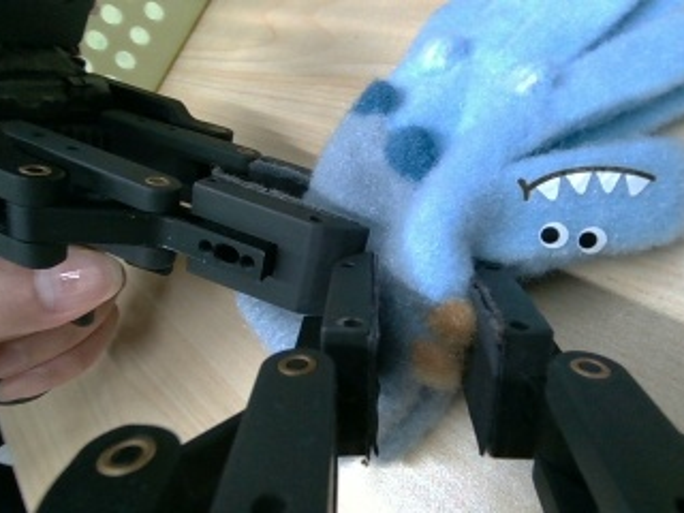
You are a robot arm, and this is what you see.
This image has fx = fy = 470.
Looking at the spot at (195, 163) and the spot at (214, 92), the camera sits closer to the spot at (195, 163).
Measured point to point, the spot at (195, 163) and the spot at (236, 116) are 2.9 in apart.
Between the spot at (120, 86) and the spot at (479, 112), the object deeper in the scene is the spot at (120, 86).
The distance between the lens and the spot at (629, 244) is 2.9 in.
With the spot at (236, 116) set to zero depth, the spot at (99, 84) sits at -2.3 in.
